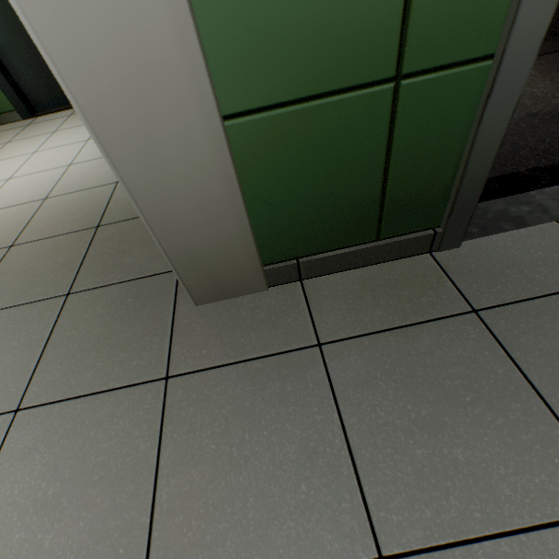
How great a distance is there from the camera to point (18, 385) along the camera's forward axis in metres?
1.00

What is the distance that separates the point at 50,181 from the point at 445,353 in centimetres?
269

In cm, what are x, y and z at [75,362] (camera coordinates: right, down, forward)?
(-72, 30, 103)

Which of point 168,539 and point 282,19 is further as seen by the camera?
point 168,539

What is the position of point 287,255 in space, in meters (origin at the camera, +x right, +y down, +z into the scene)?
(0.03, -0.09, 1.05)

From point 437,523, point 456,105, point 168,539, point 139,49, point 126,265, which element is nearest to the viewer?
point 139,49

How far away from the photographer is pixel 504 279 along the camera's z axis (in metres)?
1.00

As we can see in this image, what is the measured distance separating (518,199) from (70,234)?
2194 mm

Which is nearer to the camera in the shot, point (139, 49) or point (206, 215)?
point (139, 49)

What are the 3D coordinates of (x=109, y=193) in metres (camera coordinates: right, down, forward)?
(-1.09, -0.55, 1.87)

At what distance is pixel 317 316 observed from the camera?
1.01m

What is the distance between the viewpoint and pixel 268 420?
81cm

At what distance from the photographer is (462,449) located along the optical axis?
71 cm

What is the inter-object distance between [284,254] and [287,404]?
0.49 meters

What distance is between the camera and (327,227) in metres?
0.99

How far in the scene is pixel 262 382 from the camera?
89 cm

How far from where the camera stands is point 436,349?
875mm

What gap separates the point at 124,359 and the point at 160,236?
465mm

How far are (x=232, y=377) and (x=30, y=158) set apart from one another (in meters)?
2.95

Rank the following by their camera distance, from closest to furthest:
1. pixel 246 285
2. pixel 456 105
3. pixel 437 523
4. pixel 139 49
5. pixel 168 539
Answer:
pixel 139 49
pixel 437 523
pixel 168 539
pixel 456 105
pixel 246 285

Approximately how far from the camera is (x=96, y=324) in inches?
44.9

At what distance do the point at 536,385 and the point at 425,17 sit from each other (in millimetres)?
912

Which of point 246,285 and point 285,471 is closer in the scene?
point 285,471
